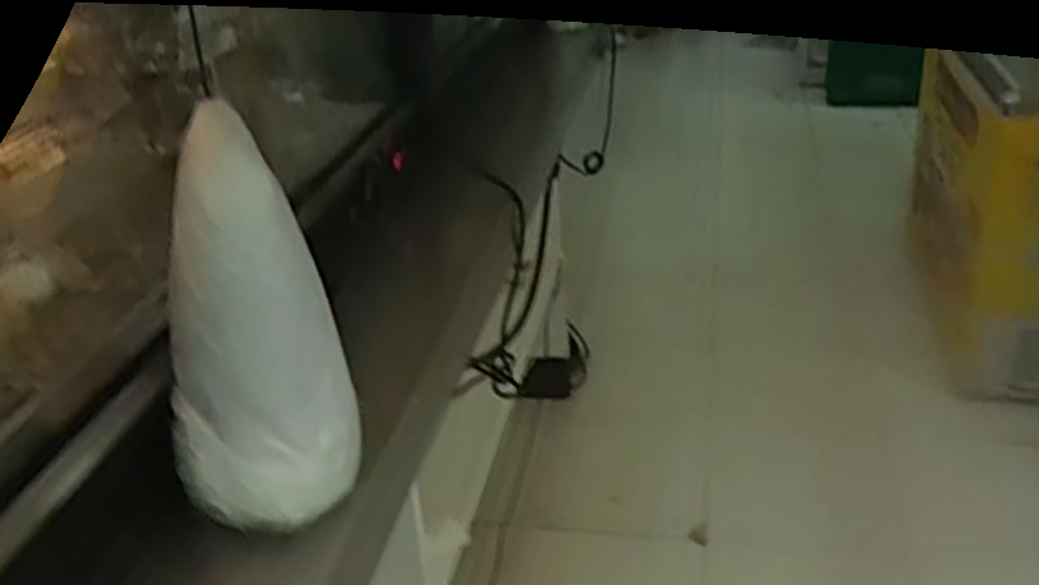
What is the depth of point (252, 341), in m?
0.731
